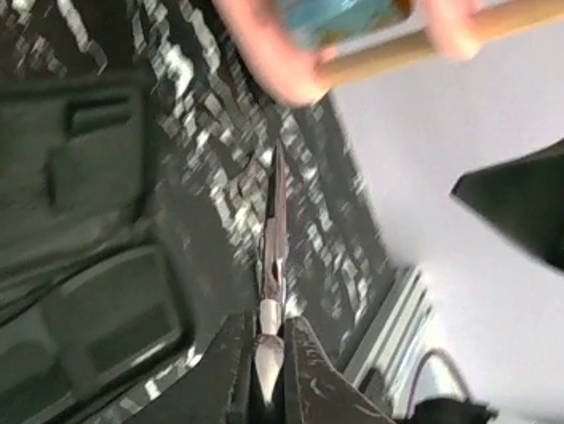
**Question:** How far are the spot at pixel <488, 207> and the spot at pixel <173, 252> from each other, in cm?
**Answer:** 26.6

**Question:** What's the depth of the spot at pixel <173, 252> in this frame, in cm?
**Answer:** 49.0

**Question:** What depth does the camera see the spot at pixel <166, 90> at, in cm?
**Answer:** 51.5

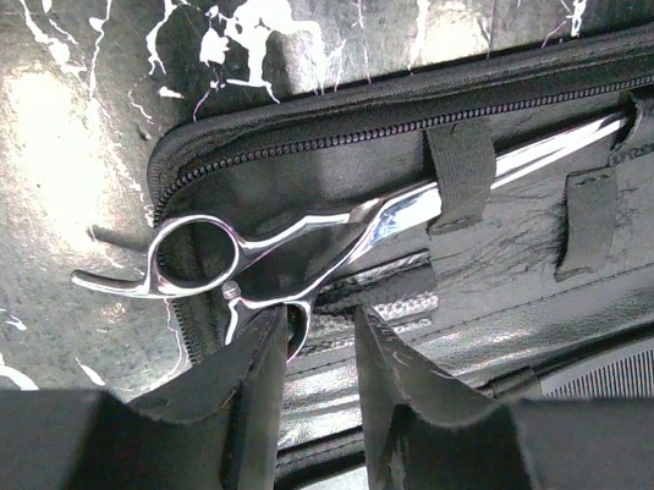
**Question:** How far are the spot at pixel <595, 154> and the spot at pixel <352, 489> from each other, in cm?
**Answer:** 14.8

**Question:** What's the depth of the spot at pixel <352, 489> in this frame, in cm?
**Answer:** 18.2

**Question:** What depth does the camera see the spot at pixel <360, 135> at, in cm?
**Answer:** 12.3

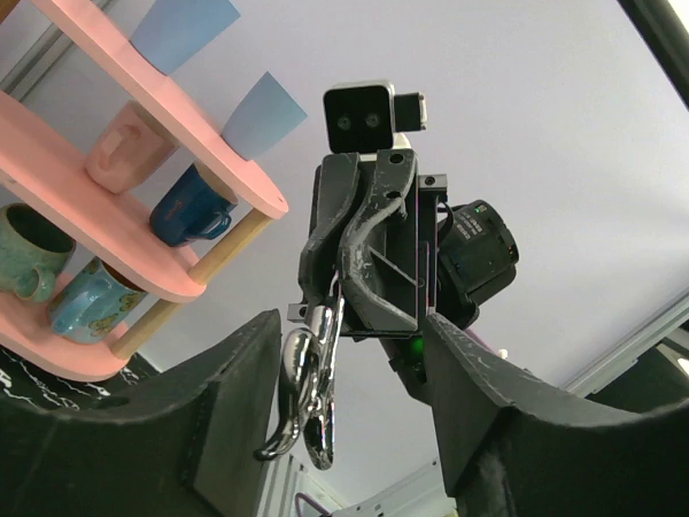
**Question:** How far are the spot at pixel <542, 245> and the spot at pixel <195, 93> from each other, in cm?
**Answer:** 64.2

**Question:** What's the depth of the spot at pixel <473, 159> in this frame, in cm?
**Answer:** 75.2

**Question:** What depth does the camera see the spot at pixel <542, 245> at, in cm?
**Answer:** 79.1

